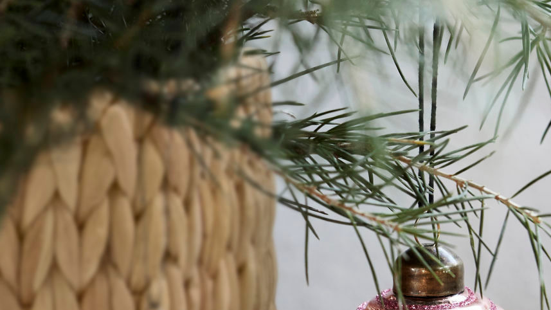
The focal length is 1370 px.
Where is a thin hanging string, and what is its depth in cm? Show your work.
Location: (433, 100)
Endpoints: (431, 204), (437, 23)
Size in the image = √((437 − 431)² + (204 − 23)²) = 181 px
Real size ≈ 6.9 cm
Depth = focal length × real size ÷ size in the image = 1370 × 6.9 ÷ 181 = 52.2 cm
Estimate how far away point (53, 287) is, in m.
0.454
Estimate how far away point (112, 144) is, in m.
0.448
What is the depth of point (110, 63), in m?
0.405
